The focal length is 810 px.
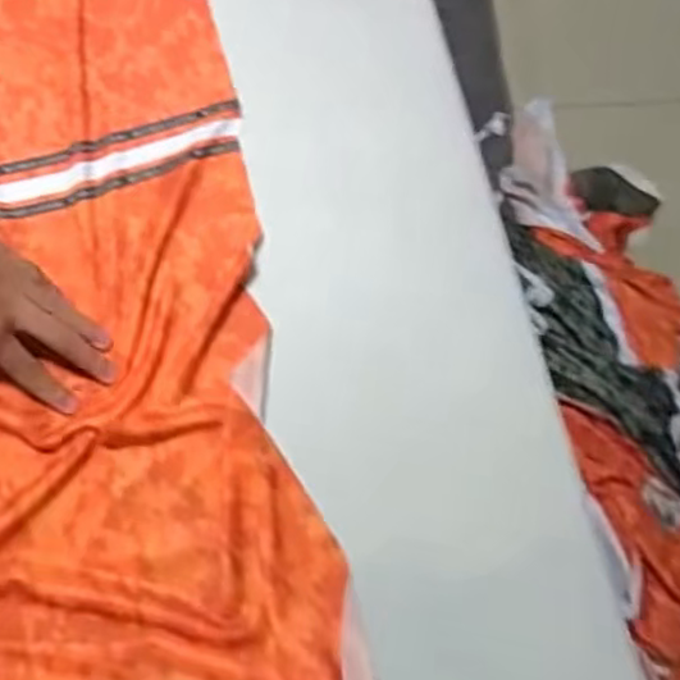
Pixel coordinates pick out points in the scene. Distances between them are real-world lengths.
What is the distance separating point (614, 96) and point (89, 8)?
1.14m

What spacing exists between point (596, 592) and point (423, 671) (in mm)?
118

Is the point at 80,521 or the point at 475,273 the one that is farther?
the point at 475,273

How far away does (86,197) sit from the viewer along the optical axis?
1.815 feet

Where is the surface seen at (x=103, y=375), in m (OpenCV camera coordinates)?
(-0.159, 0.021, 0.539)

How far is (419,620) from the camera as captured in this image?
22.49 inches

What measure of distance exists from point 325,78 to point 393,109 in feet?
0.24

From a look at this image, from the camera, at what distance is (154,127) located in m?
0.56

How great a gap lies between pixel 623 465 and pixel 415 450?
0.68m

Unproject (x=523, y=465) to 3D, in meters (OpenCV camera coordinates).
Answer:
(0.118, 0.077, 0.578)

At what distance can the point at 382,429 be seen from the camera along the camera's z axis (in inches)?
23.73

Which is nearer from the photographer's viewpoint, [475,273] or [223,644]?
[223,644]

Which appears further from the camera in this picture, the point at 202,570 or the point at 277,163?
the point at 277,163

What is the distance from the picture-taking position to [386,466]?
1.957 feet

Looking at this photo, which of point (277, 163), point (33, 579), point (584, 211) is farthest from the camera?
point (584, 211)

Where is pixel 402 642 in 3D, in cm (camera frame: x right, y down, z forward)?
(3.6, 18.5, 56.9)

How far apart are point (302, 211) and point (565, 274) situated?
2.309ft

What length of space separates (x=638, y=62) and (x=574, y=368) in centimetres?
64.3

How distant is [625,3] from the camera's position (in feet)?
4.80

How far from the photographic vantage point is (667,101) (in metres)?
1.45

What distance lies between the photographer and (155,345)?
1.787 ft

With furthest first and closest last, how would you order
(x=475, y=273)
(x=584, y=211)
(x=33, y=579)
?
(x=584, y=211), (x=475, y=273), (x=33, y=579)

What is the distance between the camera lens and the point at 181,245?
55.9 cm
